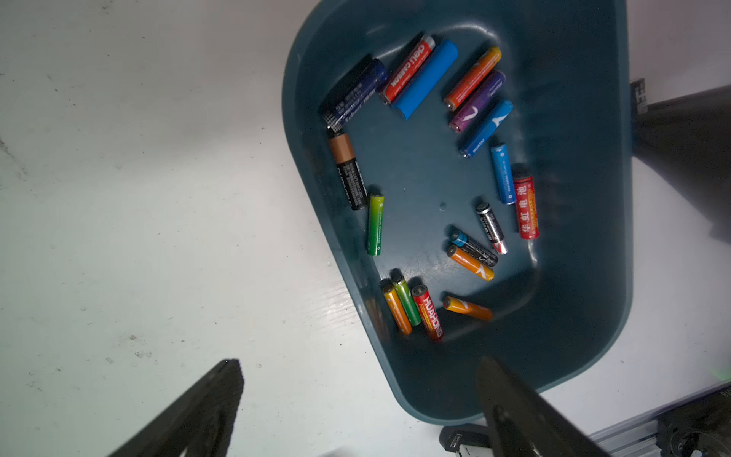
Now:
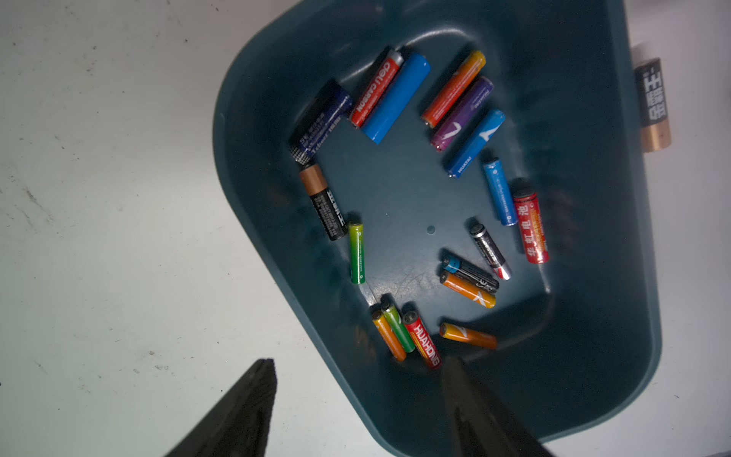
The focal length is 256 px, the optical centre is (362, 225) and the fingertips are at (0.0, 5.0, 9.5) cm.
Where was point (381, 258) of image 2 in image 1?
[396, 232]
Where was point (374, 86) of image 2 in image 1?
[409, 64]
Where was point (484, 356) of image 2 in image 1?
[479, 327]
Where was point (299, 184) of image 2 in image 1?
[327, 152]
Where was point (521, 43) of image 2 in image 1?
[533, 43]
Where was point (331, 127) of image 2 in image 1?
[366, 98]
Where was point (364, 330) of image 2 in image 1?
[378, 302]
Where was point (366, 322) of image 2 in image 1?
[378, 295]
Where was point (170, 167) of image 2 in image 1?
[185, 125]
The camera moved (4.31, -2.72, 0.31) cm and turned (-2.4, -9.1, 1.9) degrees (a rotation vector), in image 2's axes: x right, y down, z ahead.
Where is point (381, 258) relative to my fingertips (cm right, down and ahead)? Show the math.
In image 1: (396, 232)
Lens distortion: small
Without the rotation = (396, 232) rotated by (2.4, 9.1, -1.9) degrees = (439, 219)
Shift in x = 439 − 381 = 58 px
Pixels from centre = 439 − 362 = 77 px
Depth = (focal length × move right − pixels from centre × move ahead) / shift = (256 × 4.31 − 77 × 0.31) / 58 = (1103.36 − 23.87) / 58 = 1079.49 / 58 = 18.6 cm
Right of the camera ≈ 1.4 cm
Down from the camera ≈ 2.2 cm
From the fingertips = (right, down, depth) − fingertips = (1.4, 2.2, 18.6) − (0.0, 5.0, 9.5) = (1.4, -2.8, 9.1) cm
Between the fingers? no
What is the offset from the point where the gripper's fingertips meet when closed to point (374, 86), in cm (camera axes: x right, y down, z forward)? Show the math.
In image 1: (409, 64)
Lens distortion: small
Without the rotation = (409, 64) rotated by (2.4, 9.1, -1.9) degrees = (449, 39)
Shift in x = 449 − 374 = 75 px
Pixels from centre = 449 − 362 = 87 px
Depth = (focal length × move right − pixels from centre × move ahead) / shift = (256 × 4.31 − 87 × 0.31) / 75 = (1103.36 − 26.97) / 75 = 1076.39 / 75 = 14.4 cm
Right of the camera ≈ 0.7 cm
Down from the camera ≈ -7.4 cm
From the fingertips = (right, down, depth) − fingertips = (0.7, -7.4, 14.4) − (0.0, 5.0, 9.5) = (0.7, -12.4, 4.9) cm
Between the fingers? no
